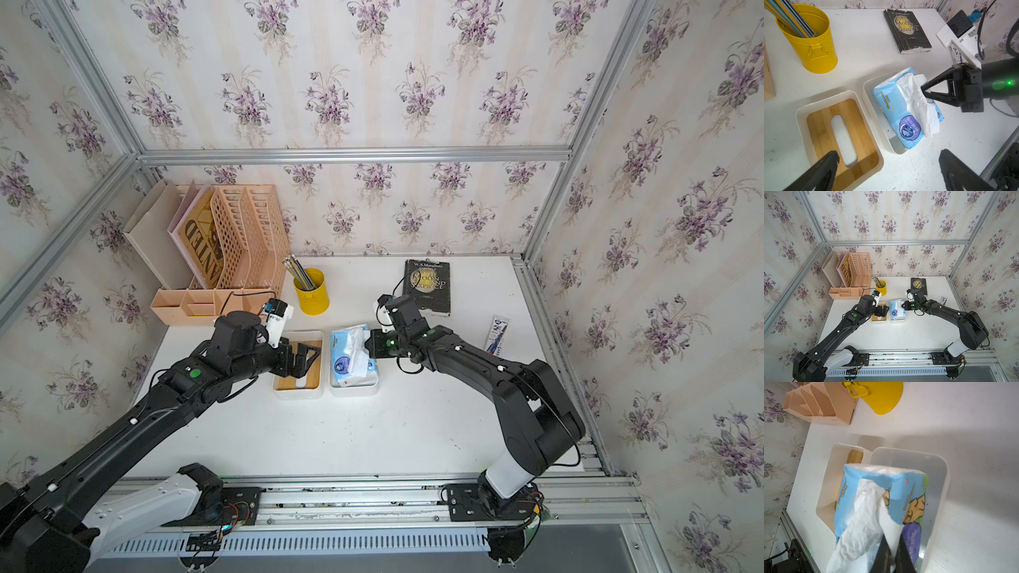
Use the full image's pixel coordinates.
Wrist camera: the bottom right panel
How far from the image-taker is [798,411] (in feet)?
1.31

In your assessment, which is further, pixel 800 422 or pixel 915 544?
pixel 800 422

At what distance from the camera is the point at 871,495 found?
0.08 metres

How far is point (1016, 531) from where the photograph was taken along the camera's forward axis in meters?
0.13

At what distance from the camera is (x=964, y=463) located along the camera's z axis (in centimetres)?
16.5

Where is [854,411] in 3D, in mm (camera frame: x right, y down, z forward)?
(-113, -192, 330)

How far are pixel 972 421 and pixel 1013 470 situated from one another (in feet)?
0.28

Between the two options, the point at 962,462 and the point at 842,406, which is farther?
the point at 842,406

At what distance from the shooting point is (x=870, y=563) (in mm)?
85

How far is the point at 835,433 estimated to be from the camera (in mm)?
371

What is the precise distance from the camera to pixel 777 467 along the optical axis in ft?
1.57

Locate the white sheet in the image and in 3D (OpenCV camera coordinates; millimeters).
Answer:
(865, 517), at (-20, 28, 81)

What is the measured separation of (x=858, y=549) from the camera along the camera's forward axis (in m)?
0.08

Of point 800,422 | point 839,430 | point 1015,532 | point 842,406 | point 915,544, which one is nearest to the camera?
point 915,544

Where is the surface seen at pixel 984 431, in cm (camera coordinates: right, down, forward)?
(13.6, -6.2, 15.8)

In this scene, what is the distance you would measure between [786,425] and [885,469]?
0.62 meters

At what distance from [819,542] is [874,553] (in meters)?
0.36

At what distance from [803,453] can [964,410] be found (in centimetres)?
61.2
